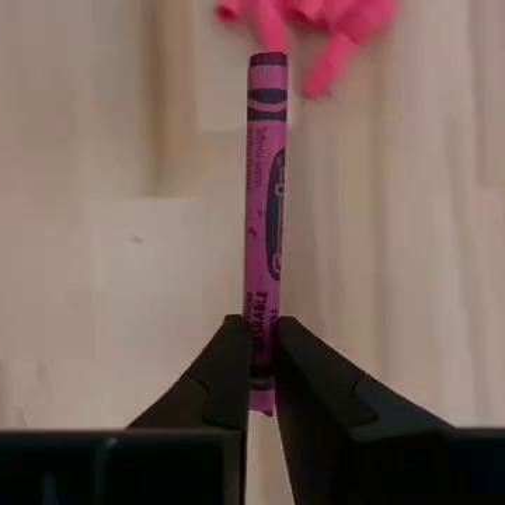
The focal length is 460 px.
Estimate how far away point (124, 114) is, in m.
0.195
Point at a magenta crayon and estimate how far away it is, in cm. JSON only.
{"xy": [267, 107], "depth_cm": 9.5}
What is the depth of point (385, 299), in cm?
18.2
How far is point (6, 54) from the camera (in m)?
0.201
